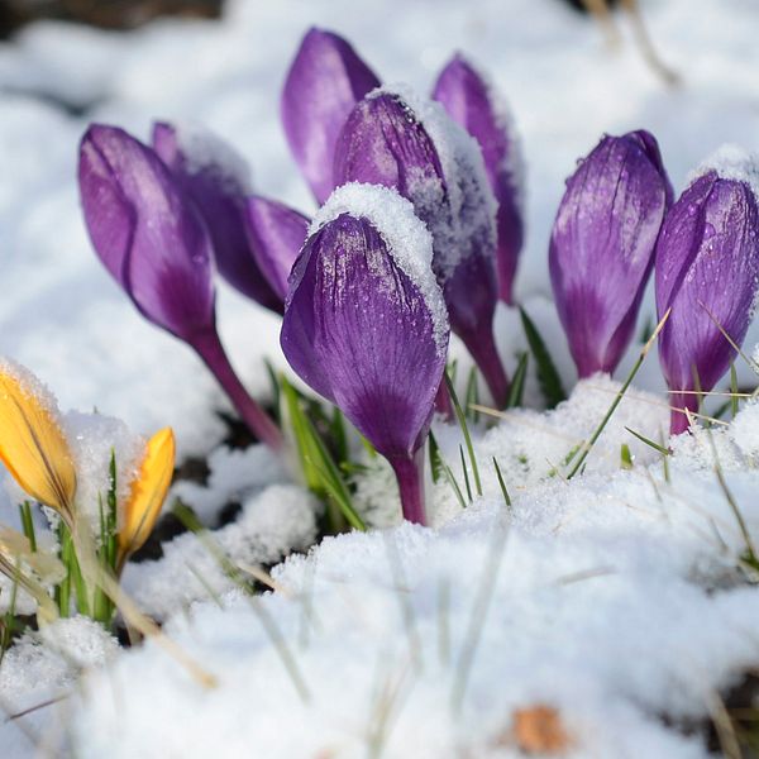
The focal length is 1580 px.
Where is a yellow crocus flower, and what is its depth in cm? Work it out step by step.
Pixel: (147, 493)
Opposite edges: (119, 569), (170, 428)
Span in the image = √((170 - 119)² + (569 - 428)²) = 150 px
Actual span ≈ 2.8 cm
Depth = focal length × actual span / span in the image = 1580 × 2.8 / 150 = 29.5 cm
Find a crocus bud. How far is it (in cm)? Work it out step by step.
Pixel: (372, 324)
Opposite edges: (347, 185), (407, 519)
Span in the image = √((407 - 347)² + (519 - 185)²) = 339 px
Actual span ≈ 5.6 cm
Depth = focal length × actual span / span in the image = 1580 × 5.6 / 339 = 26.1 cm
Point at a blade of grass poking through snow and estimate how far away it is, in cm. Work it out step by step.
Pixel: (248, 592)
Opposite edges: (177, 499), (309, 698)
Span in the image = √((309 - 177)² + (698 - 499)²) = 239 px
Actual span ≈ 3.9 cm
Depth = focal length × actual span / span in the image = 1580 × 3.9 / 239 = 25.8 cm
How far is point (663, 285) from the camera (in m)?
0.28
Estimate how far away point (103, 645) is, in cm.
27.9
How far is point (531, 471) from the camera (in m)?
0.30
